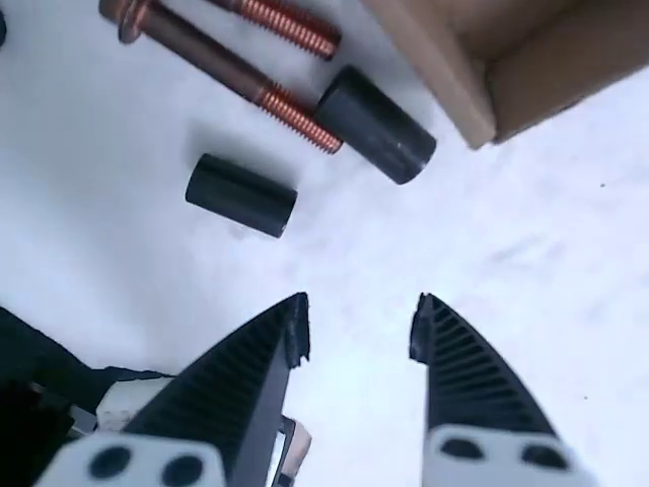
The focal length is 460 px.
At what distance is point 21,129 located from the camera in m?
0.16

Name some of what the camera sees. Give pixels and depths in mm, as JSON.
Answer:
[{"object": "tip sleeve", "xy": [375, 123], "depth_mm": 127}]

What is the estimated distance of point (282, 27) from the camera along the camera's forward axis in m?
0.12

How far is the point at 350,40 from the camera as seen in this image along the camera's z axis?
0.433 feet

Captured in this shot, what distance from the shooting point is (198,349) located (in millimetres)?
222

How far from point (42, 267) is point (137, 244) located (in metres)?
0.05

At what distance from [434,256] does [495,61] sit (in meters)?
0.07

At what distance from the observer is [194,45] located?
12.6cm

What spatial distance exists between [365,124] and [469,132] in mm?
32

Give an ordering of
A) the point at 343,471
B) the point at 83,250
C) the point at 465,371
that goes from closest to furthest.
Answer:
the point at 465,371 → the point at 83,250 → the point at 343,471

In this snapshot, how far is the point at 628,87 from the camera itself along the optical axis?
130mm

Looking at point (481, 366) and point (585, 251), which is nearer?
point (481, 366)

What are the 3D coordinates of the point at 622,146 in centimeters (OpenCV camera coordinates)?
(9.2, -2.7, 14.0)

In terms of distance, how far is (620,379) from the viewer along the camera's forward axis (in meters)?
0.20

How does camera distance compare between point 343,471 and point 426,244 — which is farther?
point 343,471

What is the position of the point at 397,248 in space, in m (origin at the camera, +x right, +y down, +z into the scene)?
(0.029, 0.004, 0.172)

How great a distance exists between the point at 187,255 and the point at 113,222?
0.03 m

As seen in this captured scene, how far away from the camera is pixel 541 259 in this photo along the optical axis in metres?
0.17
